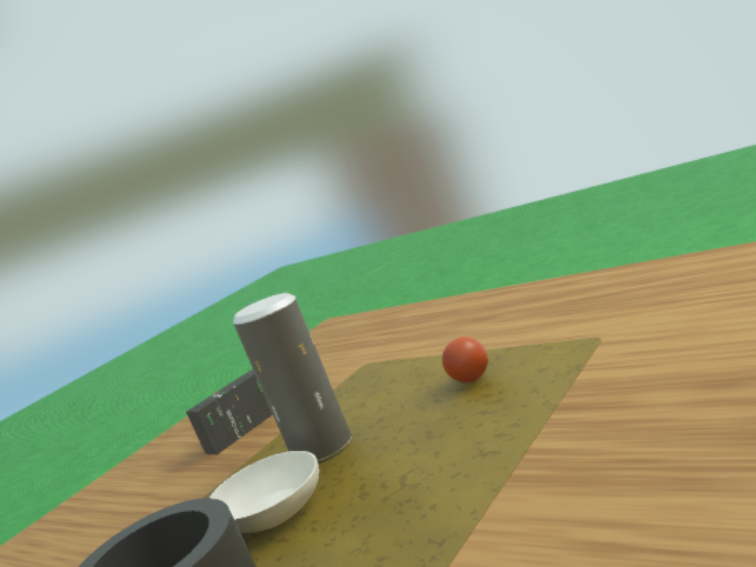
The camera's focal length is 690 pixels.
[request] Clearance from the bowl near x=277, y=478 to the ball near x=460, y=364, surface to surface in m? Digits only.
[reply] 0.144
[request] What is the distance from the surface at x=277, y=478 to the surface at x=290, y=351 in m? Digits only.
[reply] 0.100
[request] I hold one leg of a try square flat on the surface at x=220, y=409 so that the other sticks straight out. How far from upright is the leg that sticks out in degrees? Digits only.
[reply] 90
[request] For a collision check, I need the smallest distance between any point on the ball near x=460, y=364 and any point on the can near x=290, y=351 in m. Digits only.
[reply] 0.096
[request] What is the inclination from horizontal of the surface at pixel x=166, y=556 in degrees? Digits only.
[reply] 90
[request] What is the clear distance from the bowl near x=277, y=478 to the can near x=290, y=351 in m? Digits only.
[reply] 0.014
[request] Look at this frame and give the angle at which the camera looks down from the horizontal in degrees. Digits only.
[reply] 11
